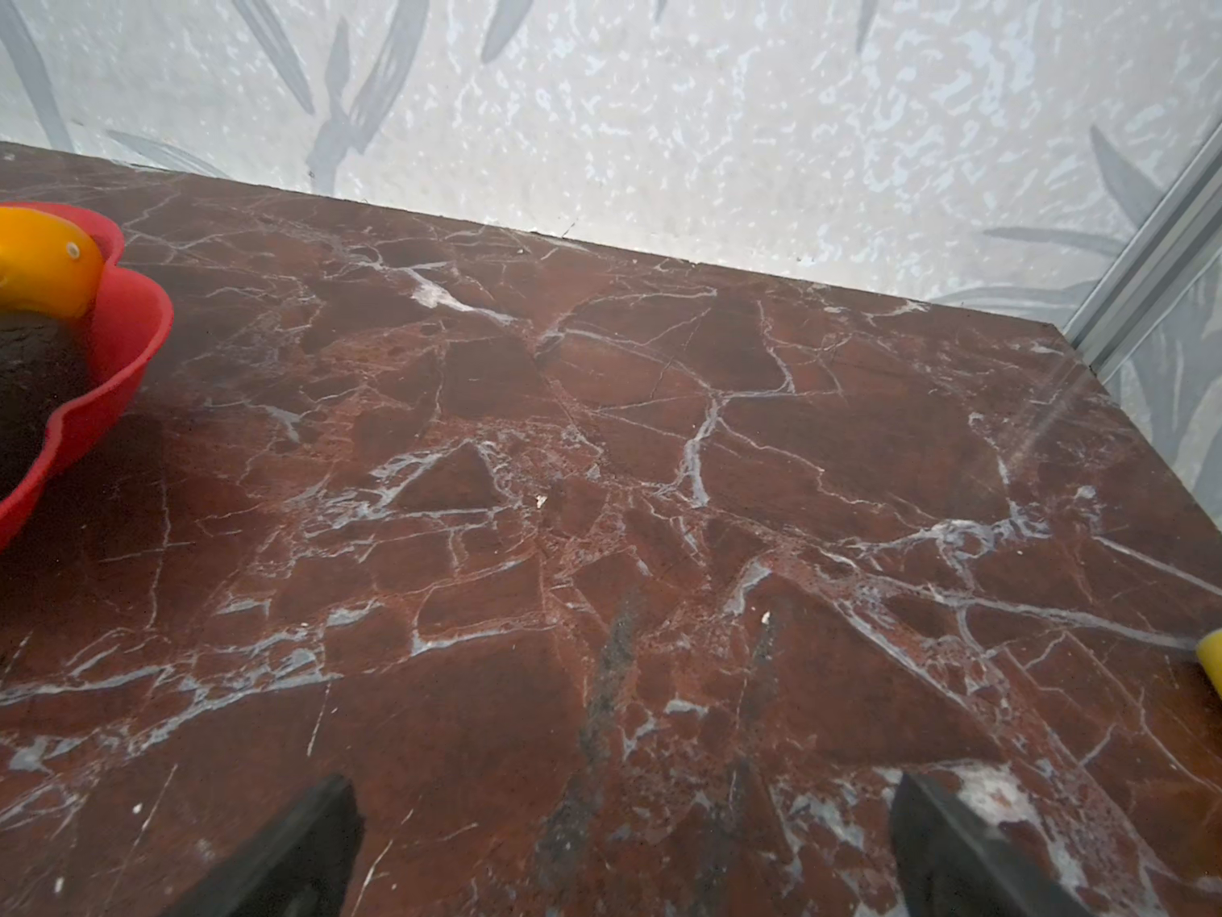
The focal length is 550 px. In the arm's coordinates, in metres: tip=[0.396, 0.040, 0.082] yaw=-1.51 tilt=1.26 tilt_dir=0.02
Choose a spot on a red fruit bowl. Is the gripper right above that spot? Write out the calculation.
Red fruit bowl: at (130, 317)
Going straight down, the gripper lands at: (579, 898)
Offset right in the picture ≈ -0.185 m
Offset up in the picture ≈ 0.166 m
Picture right, in the arm's axes = (cos(yaw), sin(yaw)) = (cos(-1.51), sin(-1.51)) = (0.061, -0.998)
Picture up, in the arm's axes = (-sin(yaw), cos(yaw)) = (0.998, 0.061)
Move = offset right · picture right + offset up · picture up = -0.185 · (0.061, -0.998) + 0.166 · (0.998, 0.061) = (0.154, 0.195) m
Goal = tip + move = (0.396, 0.040) + (0.154, 0.195) = (0.550, 0.235) m
Distance to move = √(0.154² + 0.195²) = 0.248 m
Lined up (within 0.02 m)? 0.248 ≥ 0.02, so no
